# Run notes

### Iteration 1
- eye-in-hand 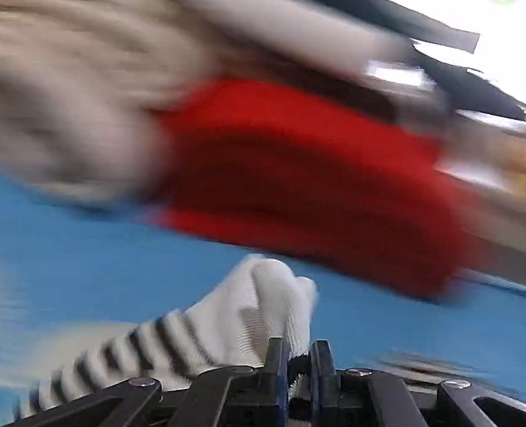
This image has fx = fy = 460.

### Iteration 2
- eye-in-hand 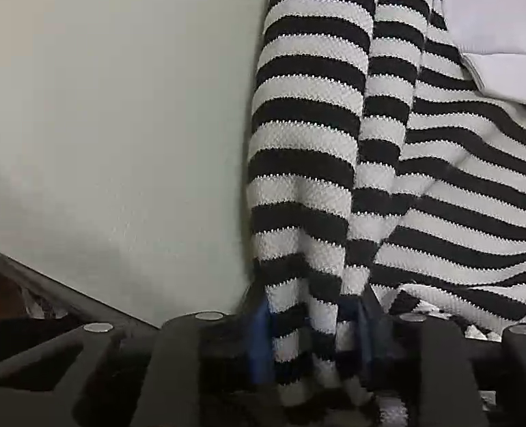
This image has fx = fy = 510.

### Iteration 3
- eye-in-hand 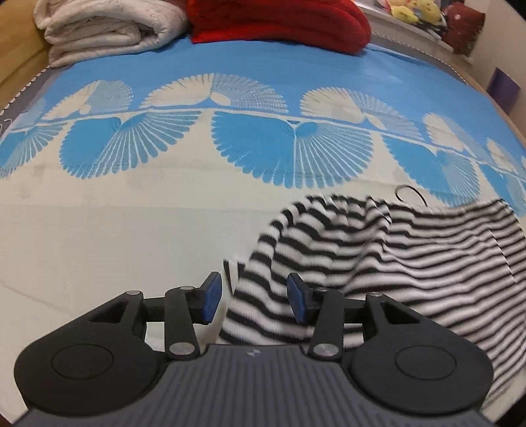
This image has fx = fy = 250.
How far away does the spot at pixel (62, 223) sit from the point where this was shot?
Approximately 0.249 meters.
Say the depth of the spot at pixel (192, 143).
Estimated at 0.333 meters.
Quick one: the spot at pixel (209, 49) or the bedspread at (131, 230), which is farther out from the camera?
The spot at pixel (209, 49) is further away.
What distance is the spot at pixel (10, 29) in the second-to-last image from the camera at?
Approximately 0.202 meters.
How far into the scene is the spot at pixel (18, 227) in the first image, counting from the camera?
Maybe 0.568 meters.
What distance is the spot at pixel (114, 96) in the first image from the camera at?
0.676 meters, roughly.
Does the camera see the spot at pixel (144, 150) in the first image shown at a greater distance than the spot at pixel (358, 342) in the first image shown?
Yes
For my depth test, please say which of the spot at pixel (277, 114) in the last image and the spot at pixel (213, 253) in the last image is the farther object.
The spot at pixel (277, 114) in the last image is the more distant one.
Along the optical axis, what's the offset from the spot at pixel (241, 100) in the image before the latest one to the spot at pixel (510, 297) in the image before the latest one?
Depth difference is -0.037 meters.
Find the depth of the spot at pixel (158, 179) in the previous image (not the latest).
0.198 meters.
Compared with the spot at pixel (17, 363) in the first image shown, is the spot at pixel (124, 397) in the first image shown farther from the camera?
No
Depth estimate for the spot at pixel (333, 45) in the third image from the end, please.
0.704 meters.
